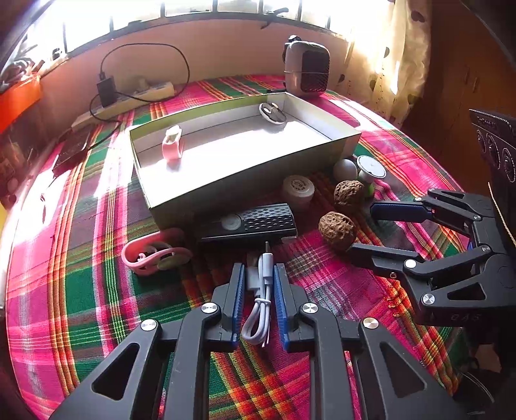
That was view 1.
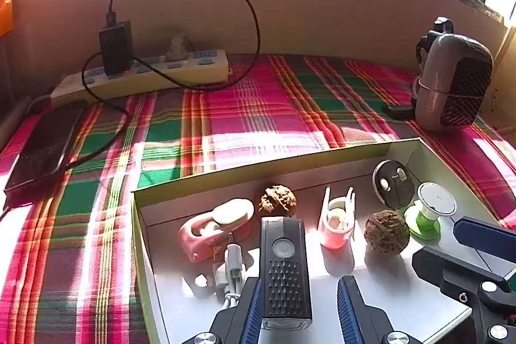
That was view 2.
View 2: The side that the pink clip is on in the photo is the right.
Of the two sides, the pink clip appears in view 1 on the left.
